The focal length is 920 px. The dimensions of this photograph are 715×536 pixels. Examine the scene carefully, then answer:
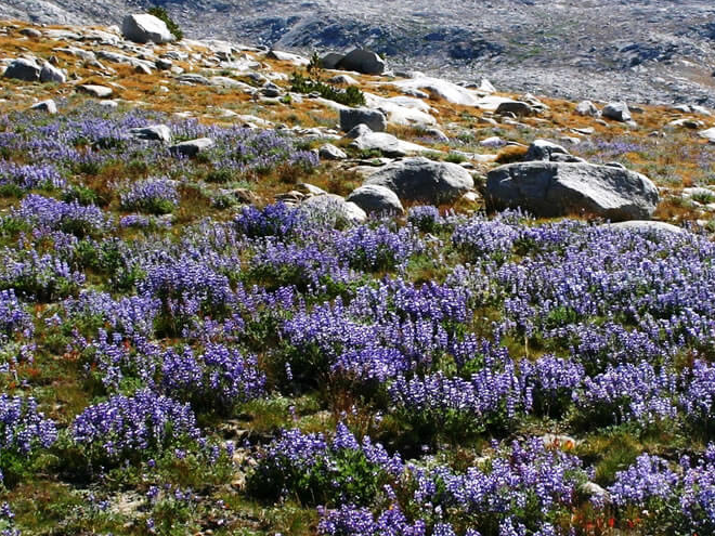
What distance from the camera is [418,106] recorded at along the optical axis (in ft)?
109

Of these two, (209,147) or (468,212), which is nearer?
(468,212)

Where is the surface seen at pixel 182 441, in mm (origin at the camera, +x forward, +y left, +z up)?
(7821, 1369, -1390)

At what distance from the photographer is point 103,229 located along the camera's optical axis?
44.0 ft

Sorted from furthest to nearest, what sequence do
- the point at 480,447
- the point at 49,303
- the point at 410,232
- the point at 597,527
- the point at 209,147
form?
the point at 209,147
the point at 410,232
the point at 49,303
the point at 480,447
the point at 597,527

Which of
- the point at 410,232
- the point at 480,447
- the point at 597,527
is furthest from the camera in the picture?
the point at 410,232

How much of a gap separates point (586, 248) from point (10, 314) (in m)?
6.95

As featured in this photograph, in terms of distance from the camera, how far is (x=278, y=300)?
10.4 m

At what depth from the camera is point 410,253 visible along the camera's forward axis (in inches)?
489

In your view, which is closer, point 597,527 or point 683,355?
point 597,527

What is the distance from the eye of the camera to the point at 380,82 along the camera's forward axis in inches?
1598

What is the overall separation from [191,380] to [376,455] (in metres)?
2.15

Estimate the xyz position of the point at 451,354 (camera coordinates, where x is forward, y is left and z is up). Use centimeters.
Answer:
(899, -94, -84)

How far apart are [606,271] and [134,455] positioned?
6.10 m

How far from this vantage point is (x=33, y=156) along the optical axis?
17.5 meters

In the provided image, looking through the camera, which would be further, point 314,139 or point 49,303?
point 314,139

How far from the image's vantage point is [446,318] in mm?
10032

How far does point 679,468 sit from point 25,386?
5806 mm

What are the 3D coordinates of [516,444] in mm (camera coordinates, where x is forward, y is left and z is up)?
(7760, -1365, -1489)

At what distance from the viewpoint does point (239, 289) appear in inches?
422

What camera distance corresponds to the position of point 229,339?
31.9 ft

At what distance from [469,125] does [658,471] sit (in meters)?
24.9

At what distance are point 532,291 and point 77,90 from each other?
20523mm
